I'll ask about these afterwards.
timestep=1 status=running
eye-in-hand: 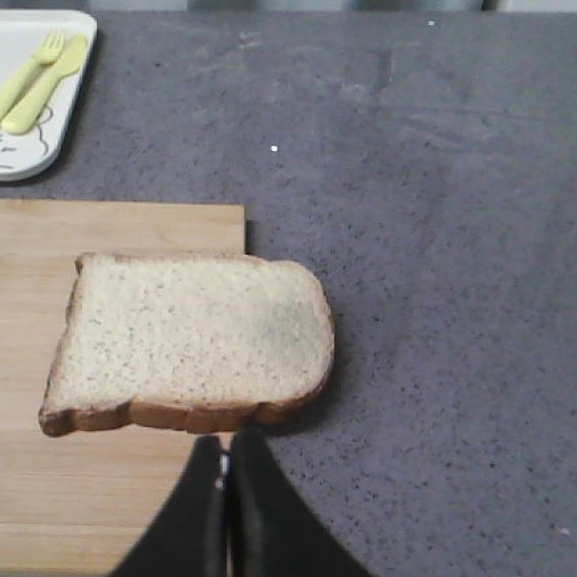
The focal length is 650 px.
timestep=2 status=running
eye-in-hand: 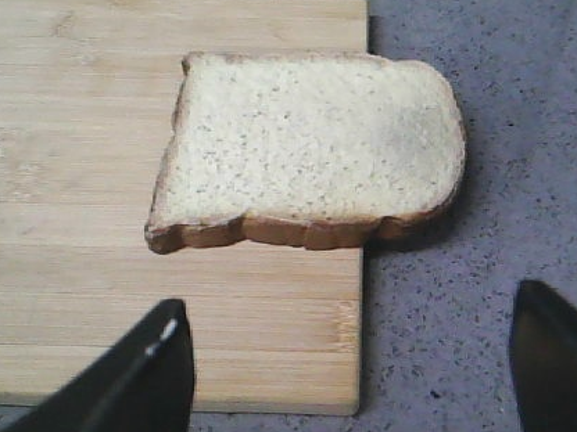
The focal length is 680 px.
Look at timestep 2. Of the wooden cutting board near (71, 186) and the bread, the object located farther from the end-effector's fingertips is the wooden cutting board.
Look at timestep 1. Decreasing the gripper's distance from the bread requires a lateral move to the left.
